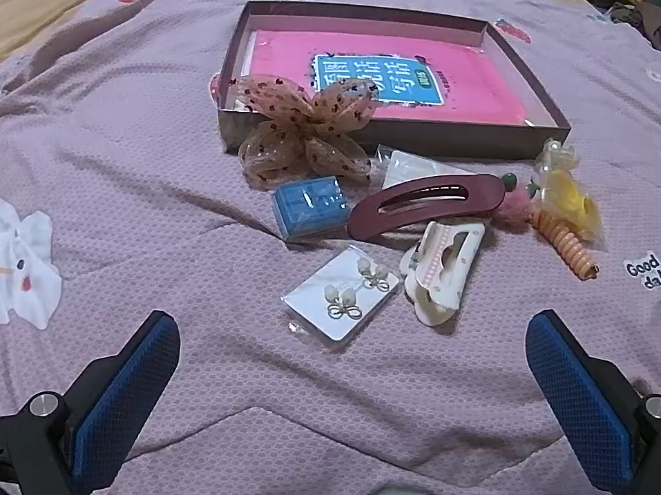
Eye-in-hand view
Q: Rotate the picture so its left edge becomes the top. Is the maroon hair clip now below or above the dotted tulle bow?
A: Below.
Q: If image x increased to the left instead, would the x of the dotted tulle bow minus the x of the maroon hair clip be positive or negative?
A: Positive.
